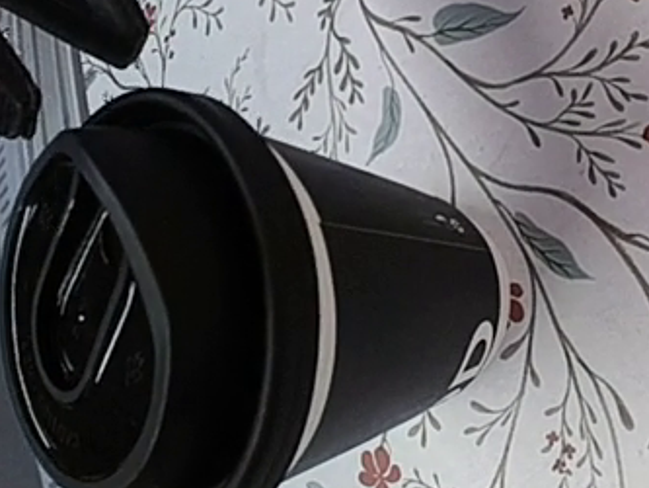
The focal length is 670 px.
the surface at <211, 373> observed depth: 10 centimetres
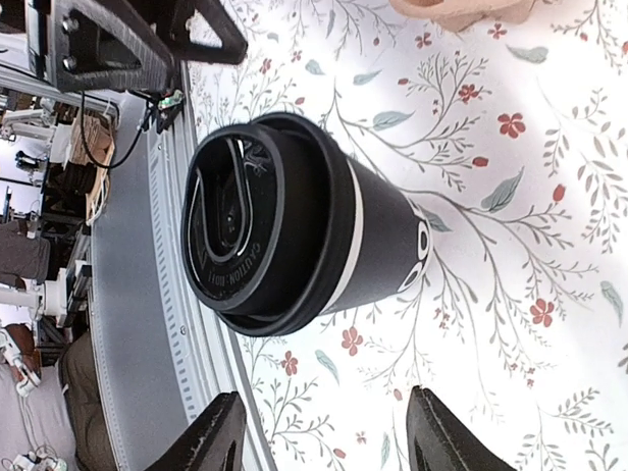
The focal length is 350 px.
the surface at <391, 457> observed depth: 19 centimetres
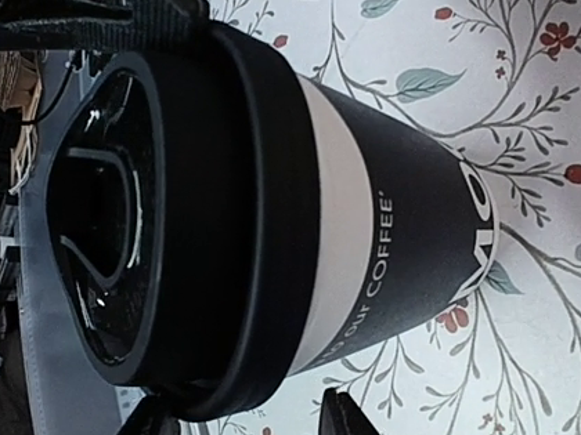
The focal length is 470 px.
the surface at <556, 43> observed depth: 14 centimetres
